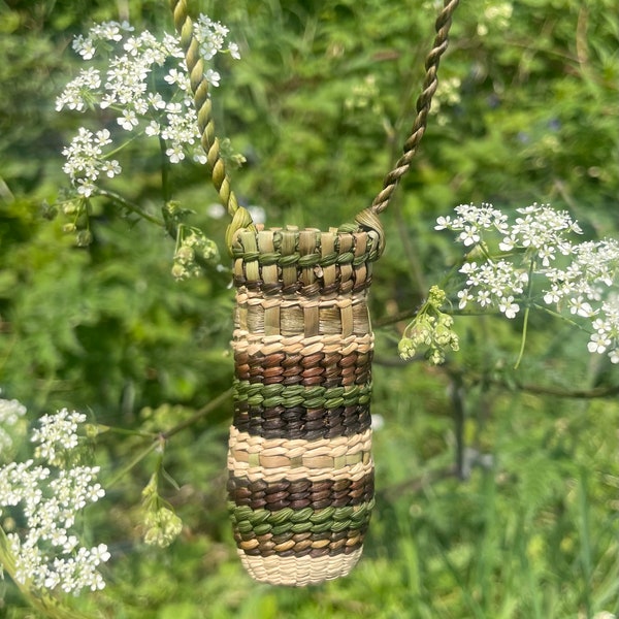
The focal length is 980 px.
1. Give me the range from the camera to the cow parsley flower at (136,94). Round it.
0.26m
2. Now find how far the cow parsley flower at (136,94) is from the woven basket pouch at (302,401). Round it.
0.09m
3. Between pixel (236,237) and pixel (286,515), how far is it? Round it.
0.08m
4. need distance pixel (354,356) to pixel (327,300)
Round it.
0.02m
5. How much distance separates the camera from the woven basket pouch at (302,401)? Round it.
0.26m
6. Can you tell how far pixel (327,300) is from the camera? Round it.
0.26m
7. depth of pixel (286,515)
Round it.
0.27m
